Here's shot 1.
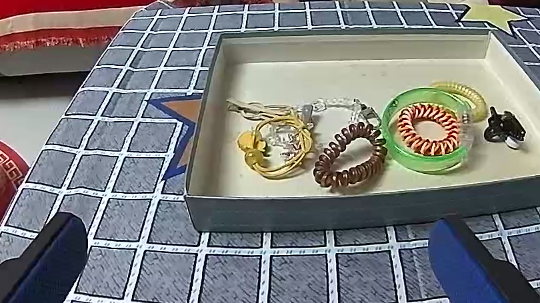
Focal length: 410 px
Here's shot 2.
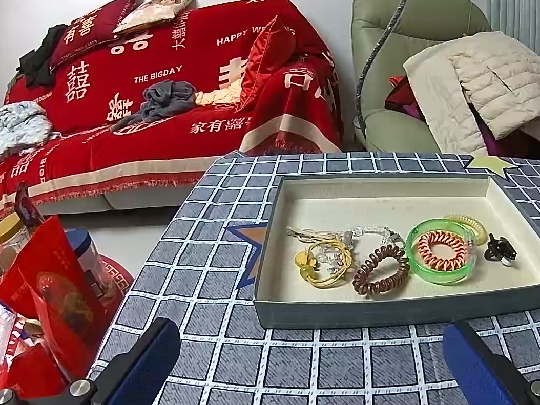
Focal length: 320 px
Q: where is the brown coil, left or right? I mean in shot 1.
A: right
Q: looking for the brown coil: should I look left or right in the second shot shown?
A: right
